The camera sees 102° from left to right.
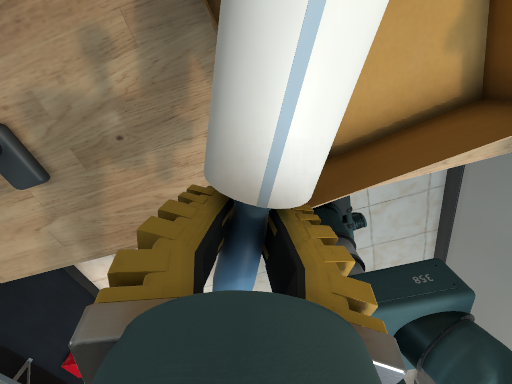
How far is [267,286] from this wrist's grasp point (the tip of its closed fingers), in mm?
1972

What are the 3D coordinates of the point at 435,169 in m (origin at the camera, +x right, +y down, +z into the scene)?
(0.309, -0.039, 0.360)

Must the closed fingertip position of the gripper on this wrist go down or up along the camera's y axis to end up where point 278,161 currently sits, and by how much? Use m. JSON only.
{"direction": "up", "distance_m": 0.029}

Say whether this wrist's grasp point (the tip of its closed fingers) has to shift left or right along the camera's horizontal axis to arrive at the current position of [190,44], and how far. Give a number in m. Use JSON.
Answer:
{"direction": "left", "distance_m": 0.079}

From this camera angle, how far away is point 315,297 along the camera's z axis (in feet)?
0.219

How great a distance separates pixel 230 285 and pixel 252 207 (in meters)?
0.054

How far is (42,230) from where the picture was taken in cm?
41.1

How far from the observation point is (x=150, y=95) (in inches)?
11.70

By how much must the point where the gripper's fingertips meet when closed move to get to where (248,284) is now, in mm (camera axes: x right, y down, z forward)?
(1, 35, 5)

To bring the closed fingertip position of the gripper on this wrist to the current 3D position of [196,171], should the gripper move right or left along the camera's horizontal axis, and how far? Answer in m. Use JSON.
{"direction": "left", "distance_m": 0.096}

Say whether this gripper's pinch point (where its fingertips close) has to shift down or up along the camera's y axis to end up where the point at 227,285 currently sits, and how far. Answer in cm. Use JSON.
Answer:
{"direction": "down", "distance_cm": 3.4}

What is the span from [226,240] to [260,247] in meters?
0.019

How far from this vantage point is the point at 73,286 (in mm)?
1697

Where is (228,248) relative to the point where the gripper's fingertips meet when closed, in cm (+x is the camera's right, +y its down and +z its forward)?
(-0.9, 1.1, -0.6)

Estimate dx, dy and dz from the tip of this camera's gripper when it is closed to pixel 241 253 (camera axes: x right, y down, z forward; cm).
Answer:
(-0.2, 1.3, -0.8)

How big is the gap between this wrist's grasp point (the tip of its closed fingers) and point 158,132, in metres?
0.275

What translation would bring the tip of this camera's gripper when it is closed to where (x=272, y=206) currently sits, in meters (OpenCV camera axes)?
(0.011, -0.014, -0.038)

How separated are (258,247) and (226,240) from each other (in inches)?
0.68

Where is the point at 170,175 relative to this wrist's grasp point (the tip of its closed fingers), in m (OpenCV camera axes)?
(-0.141, -0.047, 0.241)

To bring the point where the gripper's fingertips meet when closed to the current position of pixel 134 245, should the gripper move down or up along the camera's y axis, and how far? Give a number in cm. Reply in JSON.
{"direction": "down", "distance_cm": 9.2}
